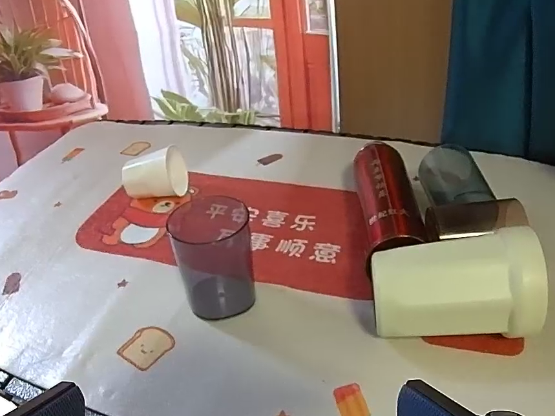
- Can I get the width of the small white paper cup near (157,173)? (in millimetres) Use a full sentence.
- The width across the small white paper cup near (157,173) works out to 57 millimetres.
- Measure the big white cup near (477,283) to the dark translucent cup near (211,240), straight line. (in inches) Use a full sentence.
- The straight-line distance between the big white cup near (477,283) and the dark translucent cup near (211,240) is 8.1 inches.
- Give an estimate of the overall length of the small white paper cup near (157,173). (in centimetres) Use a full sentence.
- At full length, the small white paper cup near (157,173) measures close to 8.3 centimetres.
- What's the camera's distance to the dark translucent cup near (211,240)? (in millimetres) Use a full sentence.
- The dark translucent cup near (211,240) appears at a camera distance of 379 millimetres.
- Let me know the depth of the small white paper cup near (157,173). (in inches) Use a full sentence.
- Looking through the camera, the small white paper cup near (157,173) is about 22.4 inches away.
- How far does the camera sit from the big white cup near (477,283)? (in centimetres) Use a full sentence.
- The camera is separated from the big white cup near (477,283) by 32.9 centimetres.
